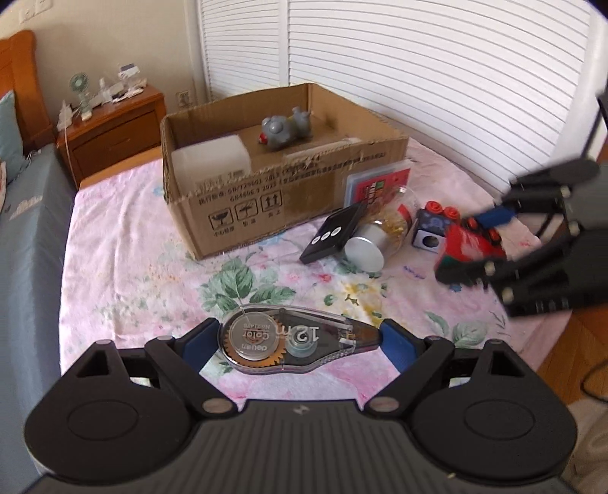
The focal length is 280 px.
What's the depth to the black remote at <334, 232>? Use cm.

24.7 cm

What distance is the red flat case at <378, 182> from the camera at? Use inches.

11.1 in

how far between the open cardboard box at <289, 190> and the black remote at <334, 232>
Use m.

0.057 m

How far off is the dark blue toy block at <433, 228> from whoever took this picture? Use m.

0.257 m

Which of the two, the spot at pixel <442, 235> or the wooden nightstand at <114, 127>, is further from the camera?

The wooden nightstand at <114, 127>

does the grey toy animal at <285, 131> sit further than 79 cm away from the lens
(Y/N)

N

